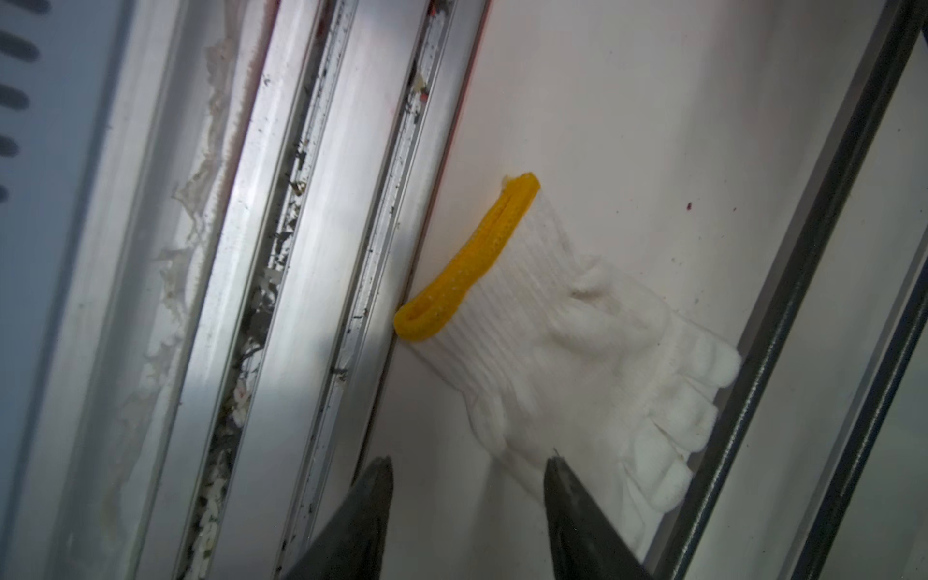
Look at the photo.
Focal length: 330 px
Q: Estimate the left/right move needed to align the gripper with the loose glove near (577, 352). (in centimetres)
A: 5.1 centimeters to the right
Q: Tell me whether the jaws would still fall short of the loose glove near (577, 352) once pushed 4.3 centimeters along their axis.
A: yes
